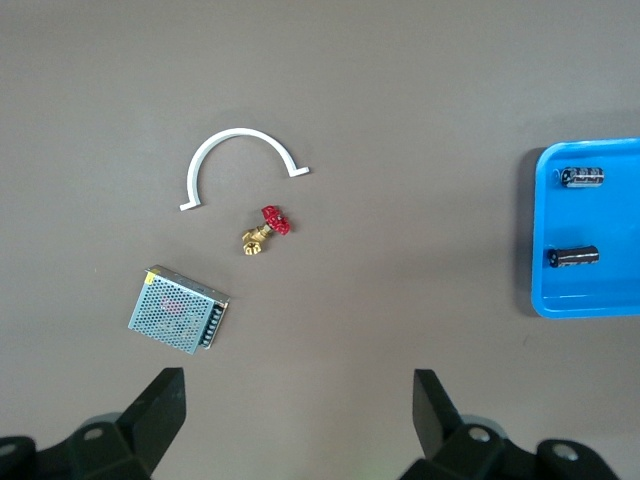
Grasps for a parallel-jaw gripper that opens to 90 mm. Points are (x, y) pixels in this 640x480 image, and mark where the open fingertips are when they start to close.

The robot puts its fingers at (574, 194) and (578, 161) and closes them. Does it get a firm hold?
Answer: Yes

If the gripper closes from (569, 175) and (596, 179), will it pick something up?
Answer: No

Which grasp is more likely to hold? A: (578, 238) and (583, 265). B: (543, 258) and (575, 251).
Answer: A

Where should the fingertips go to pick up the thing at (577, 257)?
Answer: [[562, 236], [572, 270]]

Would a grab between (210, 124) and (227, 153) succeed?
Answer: Yes

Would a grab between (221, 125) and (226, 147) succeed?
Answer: Yes

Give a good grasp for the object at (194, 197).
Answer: [[225, 124], [232, 144]]

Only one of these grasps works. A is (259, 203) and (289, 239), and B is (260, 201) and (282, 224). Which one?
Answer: A

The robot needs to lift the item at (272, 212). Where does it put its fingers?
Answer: [[267, 227], [287, 211]]

